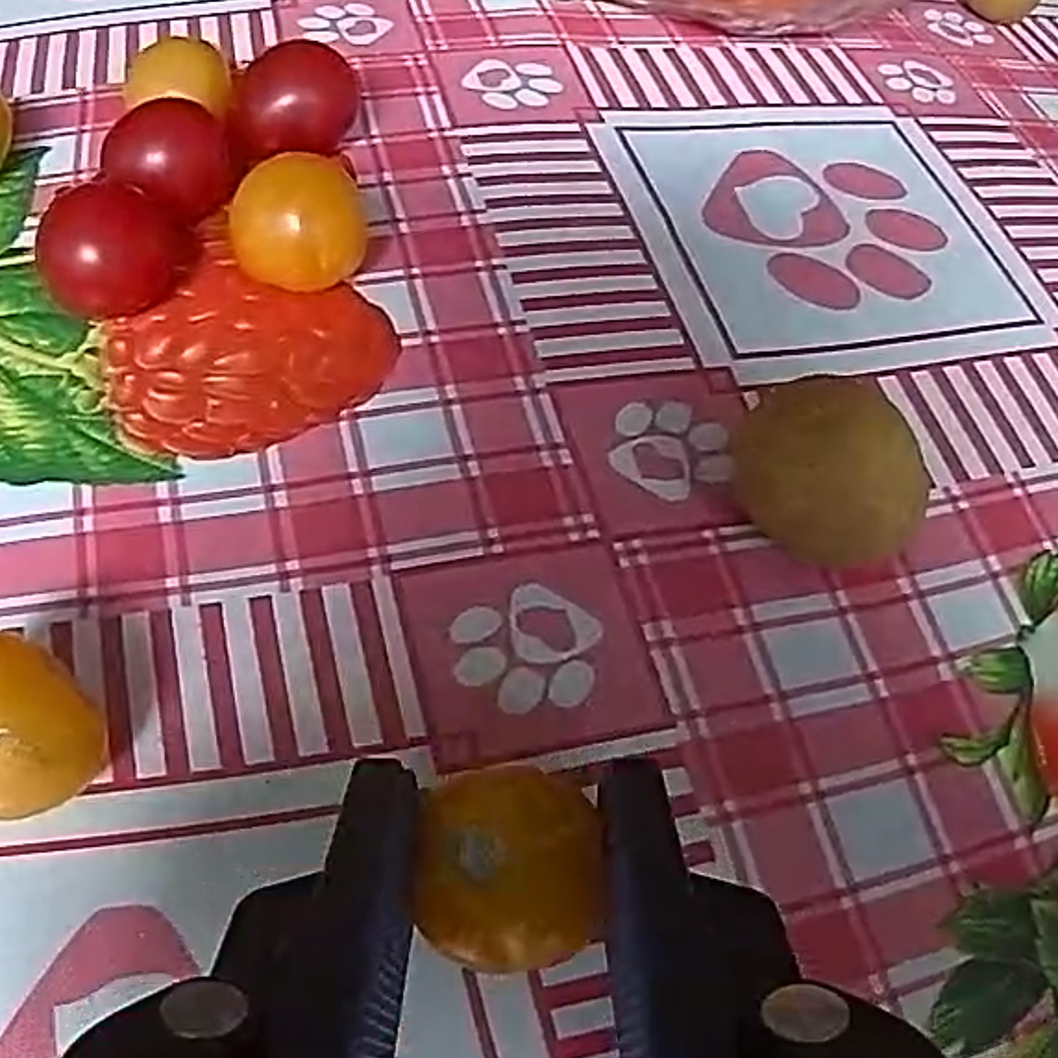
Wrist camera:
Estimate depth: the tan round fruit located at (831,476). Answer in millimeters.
143
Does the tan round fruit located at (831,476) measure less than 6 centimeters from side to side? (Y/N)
Y.
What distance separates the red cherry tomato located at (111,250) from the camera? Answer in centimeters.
16
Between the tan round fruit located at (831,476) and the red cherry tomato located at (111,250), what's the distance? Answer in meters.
0.11
